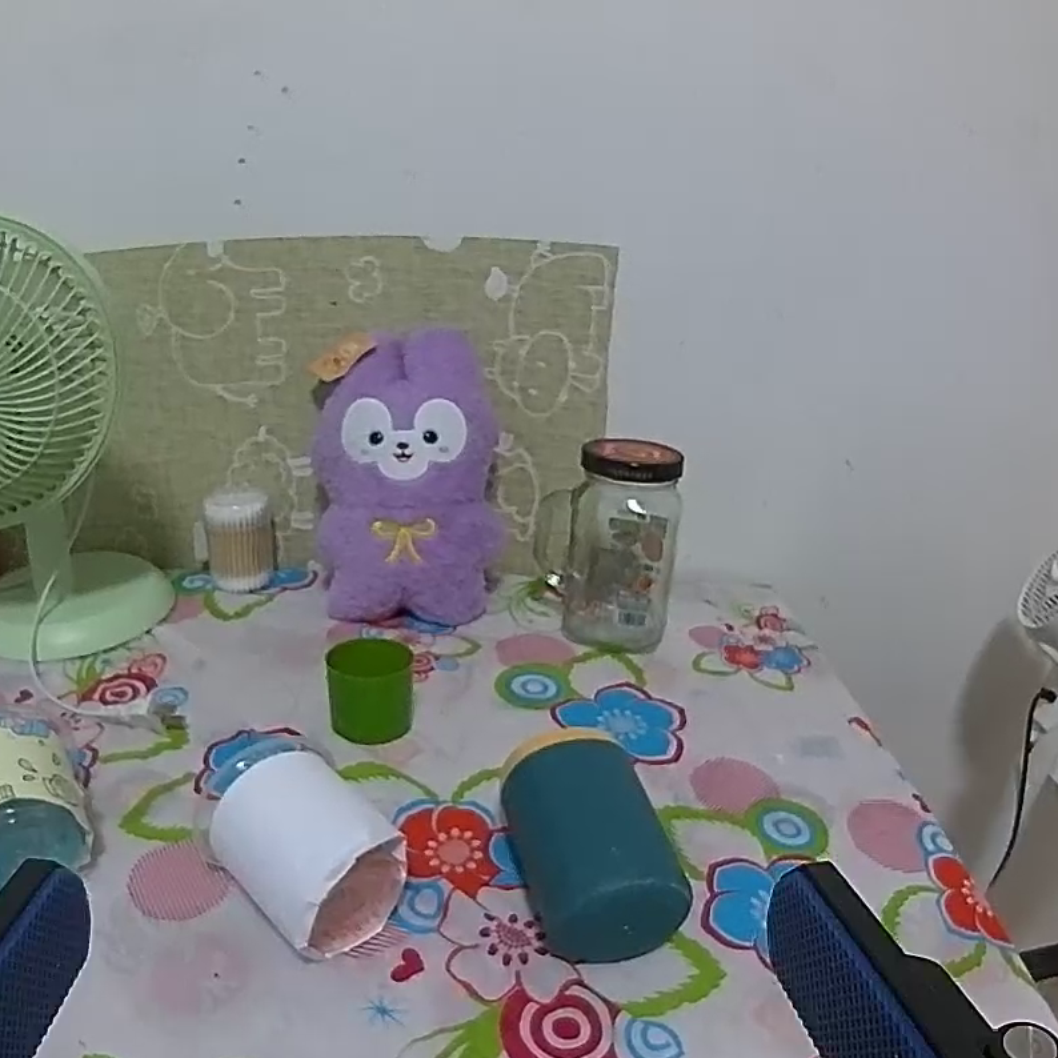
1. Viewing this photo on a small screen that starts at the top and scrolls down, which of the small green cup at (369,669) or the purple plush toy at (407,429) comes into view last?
the small green cup
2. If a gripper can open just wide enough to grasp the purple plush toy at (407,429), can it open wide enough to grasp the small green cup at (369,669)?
yes
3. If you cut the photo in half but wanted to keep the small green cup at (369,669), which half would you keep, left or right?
left
